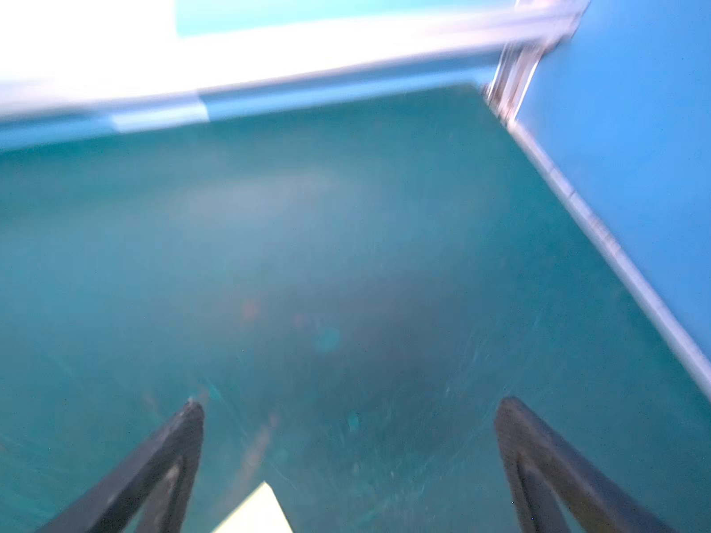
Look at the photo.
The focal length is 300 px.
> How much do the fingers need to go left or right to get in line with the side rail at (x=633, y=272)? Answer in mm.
To line the gripper up with the side rail at (x=633, y=272), it needs to move 246 millimetres right.
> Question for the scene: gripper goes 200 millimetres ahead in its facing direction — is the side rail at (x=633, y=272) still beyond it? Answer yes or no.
no
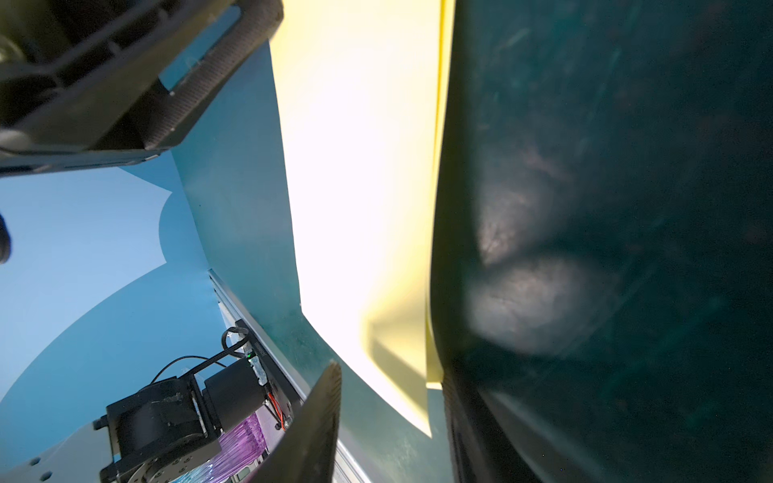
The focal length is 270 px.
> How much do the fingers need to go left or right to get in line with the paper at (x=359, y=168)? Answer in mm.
To line the gripper up with the paper at (x=359, y=168), it needs to move 9 millimetres left.
